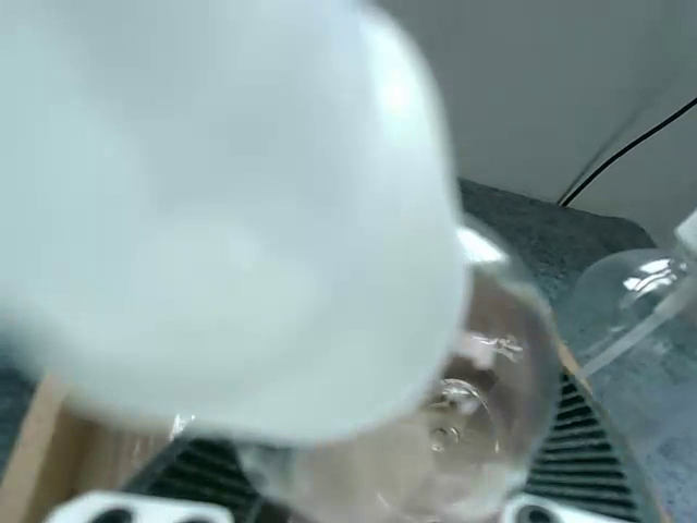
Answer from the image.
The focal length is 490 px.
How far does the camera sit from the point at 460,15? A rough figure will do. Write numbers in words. Two hundred forty-one millimetres
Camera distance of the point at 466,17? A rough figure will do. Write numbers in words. Two hundred forty-two millimetres
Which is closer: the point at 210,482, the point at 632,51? The point at 210,482
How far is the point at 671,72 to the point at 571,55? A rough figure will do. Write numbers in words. Eighty millimetres
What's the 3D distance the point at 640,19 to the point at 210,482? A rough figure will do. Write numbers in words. Three hundred thirty-four millimetres
